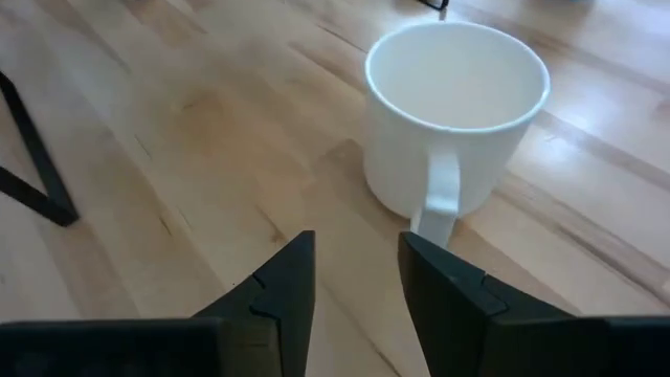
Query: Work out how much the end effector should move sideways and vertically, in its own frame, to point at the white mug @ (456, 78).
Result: right 6.1 cm, up 4.5 cm
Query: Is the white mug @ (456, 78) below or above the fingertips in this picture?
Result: above
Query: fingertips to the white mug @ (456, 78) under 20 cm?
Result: yes
